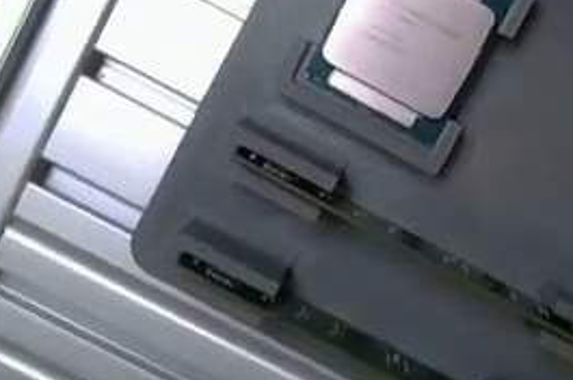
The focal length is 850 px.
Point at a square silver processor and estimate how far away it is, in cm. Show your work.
Location: (407, 35)
Edges: (343, 11), (468, 74)
Span in pixels = √((468 - 343)² + (74 - 11)²) = 140 px
Real span ≈ 4.2 cm
Distance = focal length · real span / span in pixels = 850 · 4.2 / 140 = 25.5 cm
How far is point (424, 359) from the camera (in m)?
0.278
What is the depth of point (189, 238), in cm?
25.5
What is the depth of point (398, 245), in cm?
27.1
